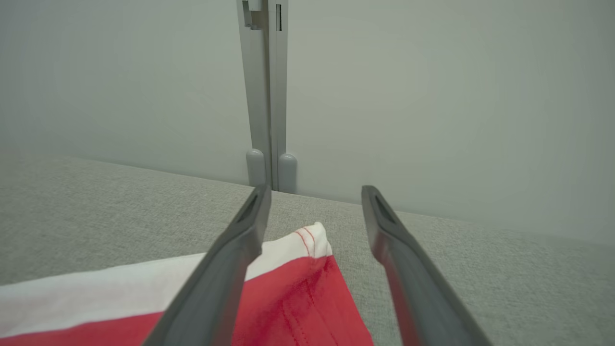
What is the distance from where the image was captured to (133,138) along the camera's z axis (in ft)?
1.767

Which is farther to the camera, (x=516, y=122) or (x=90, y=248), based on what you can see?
(x=516, y=122)

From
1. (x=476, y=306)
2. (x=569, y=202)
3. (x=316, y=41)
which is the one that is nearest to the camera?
(x=476, y=306)

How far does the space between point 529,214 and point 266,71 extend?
62.3cm

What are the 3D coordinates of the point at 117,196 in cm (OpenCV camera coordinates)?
(-17.2, 2.2, 21.2)

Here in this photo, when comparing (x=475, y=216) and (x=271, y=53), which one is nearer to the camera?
(x=271, y=53)

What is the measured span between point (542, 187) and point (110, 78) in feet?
2.932

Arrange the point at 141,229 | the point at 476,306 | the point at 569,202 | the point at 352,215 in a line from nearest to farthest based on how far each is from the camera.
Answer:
the point at 476,306 < the point at 141,229 < the point at 352,215 < the point at 569,202

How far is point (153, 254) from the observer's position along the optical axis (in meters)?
0.161

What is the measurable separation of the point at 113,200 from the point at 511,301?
12.65 inches

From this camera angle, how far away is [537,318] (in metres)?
0.146

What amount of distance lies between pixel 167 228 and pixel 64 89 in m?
0.564

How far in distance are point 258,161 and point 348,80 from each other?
24.8cm

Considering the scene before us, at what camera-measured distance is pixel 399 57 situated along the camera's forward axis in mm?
371

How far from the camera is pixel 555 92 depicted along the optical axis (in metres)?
0.363

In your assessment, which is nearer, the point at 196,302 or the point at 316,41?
the point at 196,302

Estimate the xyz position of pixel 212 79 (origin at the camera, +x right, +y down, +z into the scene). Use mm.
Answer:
(-174, -172, 435)

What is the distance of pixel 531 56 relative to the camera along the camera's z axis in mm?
342

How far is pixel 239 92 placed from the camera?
0.442 meters

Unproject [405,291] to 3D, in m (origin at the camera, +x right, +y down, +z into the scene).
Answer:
(0.027, 0.032, 0.064)

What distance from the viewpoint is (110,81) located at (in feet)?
1.524

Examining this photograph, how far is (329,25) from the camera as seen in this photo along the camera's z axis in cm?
36.0

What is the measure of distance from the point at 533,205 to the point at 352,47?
1.649ft
